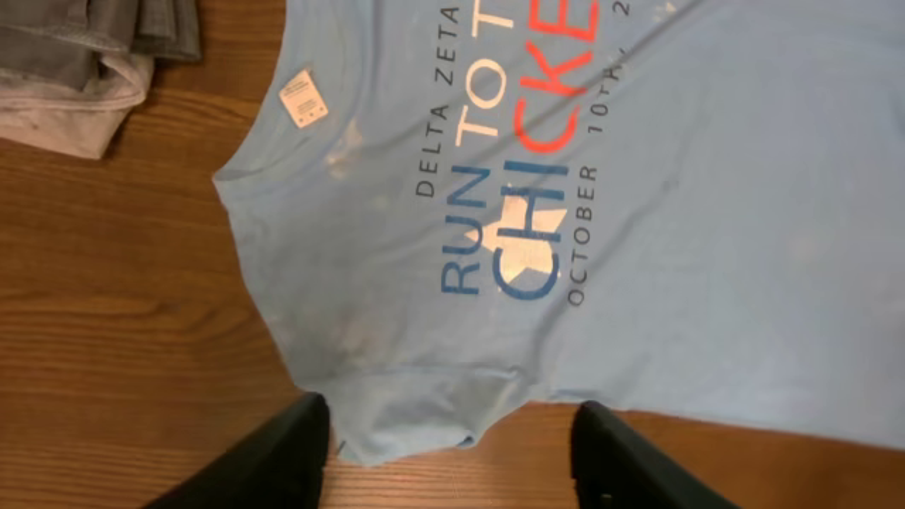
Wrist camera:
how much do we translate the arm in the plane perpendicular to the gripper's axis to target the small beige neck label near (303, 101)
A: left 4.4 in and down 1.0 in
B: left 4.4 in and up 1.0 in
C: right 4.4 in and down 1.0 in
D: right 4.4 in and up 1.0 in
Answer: B: left 4.4 in and up 1.0 in
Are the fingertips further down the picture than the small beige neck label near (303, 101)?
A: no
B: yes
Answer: B: yes
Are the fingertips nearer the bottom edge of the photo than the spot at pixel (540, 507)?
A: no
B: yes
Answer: A: no
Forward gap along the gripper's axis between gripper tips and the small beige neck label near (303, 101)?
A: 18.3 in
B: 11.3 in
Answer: B: 11.3 in
